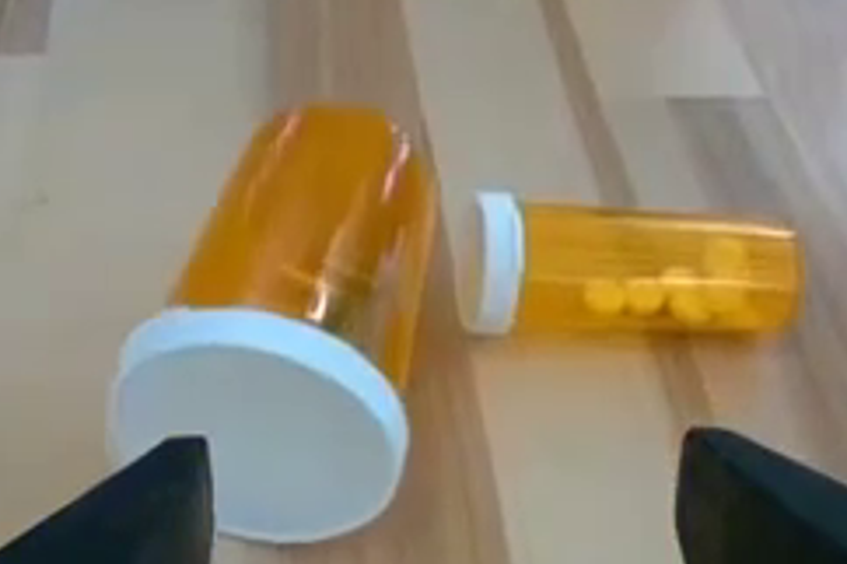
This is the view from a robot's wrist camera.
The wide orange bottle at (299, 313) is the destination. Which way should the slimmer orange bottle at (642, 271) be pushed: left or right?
Left.
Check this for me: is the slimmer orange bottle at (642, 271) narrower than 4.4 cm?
Yes.
